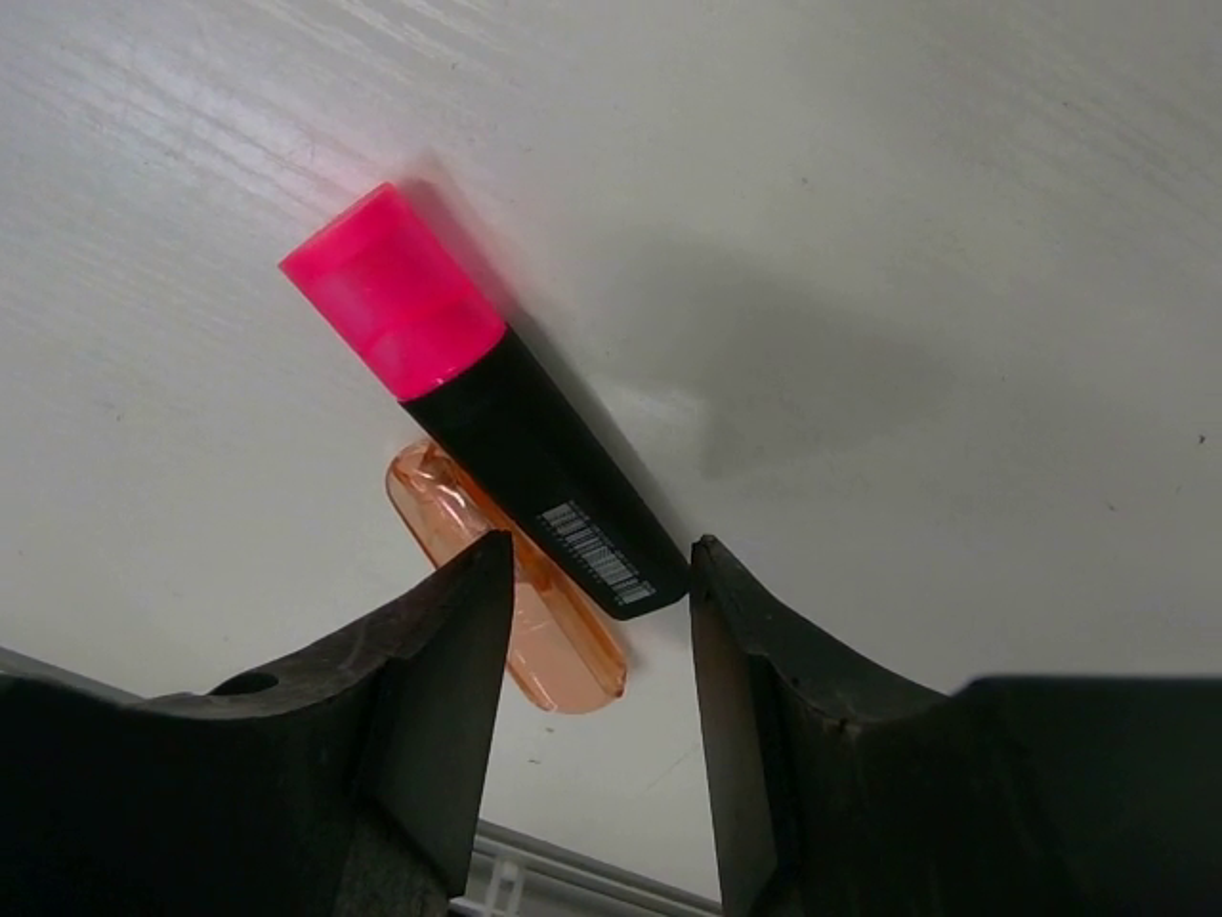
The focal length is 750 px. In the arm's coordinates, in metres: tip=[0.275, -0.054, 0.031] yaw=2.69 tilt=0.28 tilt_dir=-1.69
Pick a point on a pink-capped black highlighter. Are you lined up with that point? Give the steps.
Pink-capped black highlighter: at (375, 272)
Where the gripper would land: (602, 527)
Error right in the picture ≈ -0.036 m
Error up in the picture ≈ 0.055 m
Picture right, in the arm's axes = (cos(yaw), sin(yaw)) = (cos(2.69), sin(2.69)) = (-0.900, 0.436)
Picture up, in the arm's axes = (-sin(yaw), cos(yaw)) = (-0.436, -0.900)
Move = error right * picture right + error up * picture up = -0.036 * (-0.900, 0.436) + 0.055 * (-0.436, -0.900) = (0.008, -0.065) m
Target = tip + move = (0.275, -0.054) + (0.008, -0.065) = (0.283, -0.119) m
Length of the move = sqrt(0.008^2 + (-0.065)^2) = 0.065 m
Lined up (within 0.02 m)? 0.065 >= 0.02, so no
